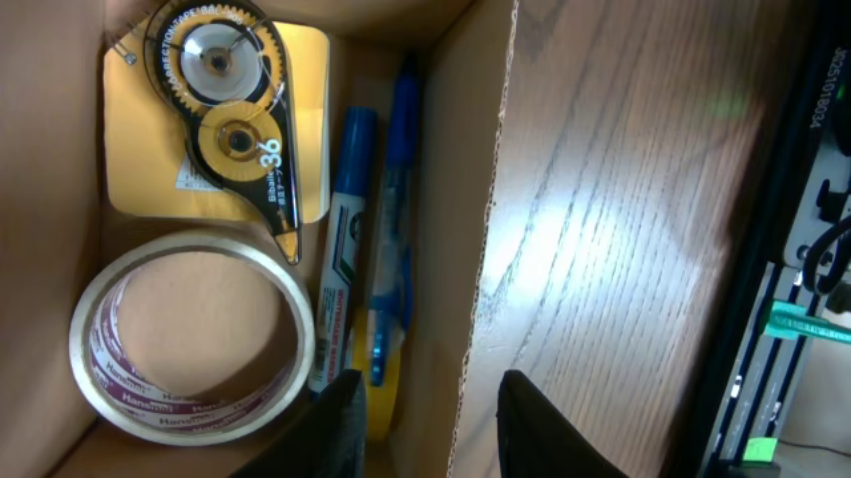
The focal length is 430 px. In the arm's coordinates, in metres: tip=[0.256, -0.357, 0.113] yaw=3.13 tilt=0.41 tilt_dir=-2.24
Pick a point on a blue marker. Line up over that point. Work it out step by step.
Blue marker: pixel (359, 137)
Spot straight below the gripper: (367, 283)
Offset right in the image ≈ -0.003 m
Offset up in the image ≈ 0.064 m
Image right, in the arm's axes = (cos(yaw), sin(yaw)) = (cos(3.13), sin(3.13)) = (-1.000, 0.012)
Image up, in the arm's axes = (-sin(yaw), cos(yaw)) = (-0.012, -1.000)
Move = offset right * image right + offset up * image up = -0.003 * (-1.000, 0.012) + 0.064 * (-0.012, -1.000) = (0.002, -0.064) m
Target = tip + move = (0.256, -0.357) + (0.002, -0.064) = (0.258, -0.421) m
Length of the move = sqrt(0.002^2 + (-0.064)^2) = 0.064 m
Lined up before the move (within 0.02 m)? 0.064 >= 0.02, so no
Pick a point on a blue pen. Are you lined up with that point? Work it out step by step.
Blue pen: pixel (391, 300)
Spot straight below the gripper: (367, 283)
Offset right in the image ≈ 0.009 m
Offset up in the image ≈ -0.006 m
Image right, in the arm's axes = (cos(yaw), sin(yaw)) = (cos(3.13), sin(3.13)) = (-1.000, 0.012)
Image up, in the arm's axes = (-sin(yaw), cos(yaw)) = (-0.012, -1.000)
Move = offset right * image right + offset up * image up = 0.009 * (-1.000, 0.012) + (-0.006) * (-0.012, -1.000) = (-0.009, 0.006) m
Target = tip + move = (0.256, -0.357) + (-0.009, 0.006) = (0.247, -0.351) m
Length of the move = sqrt((-0.009)^2 + 0.006^2) = 0.011 m
Lined up (within 0.02 m)? 0.011 < 0.02, so yes
